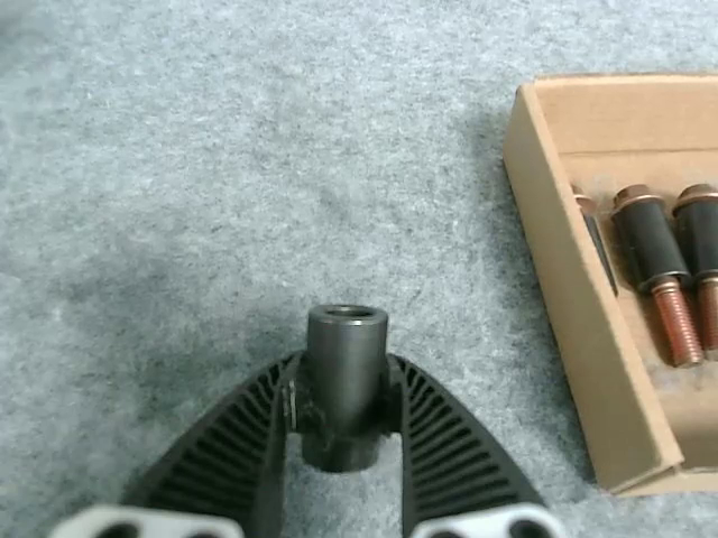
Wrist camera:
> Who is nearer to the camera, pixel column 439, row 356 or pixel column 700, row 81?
pixel column 439, row 356
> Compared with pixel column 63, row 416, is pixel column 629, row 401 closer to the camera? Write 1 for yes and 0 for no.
1
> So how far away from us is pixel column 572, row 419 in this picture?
170 millimetres or so.
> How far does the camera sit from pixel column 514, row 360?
It's about 181 millimetres away.
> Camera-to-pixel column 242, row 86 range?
Roughly 262 millimetres from the viewpoint.
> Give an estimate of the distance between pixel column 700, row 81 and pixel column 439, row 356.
165 millimetres
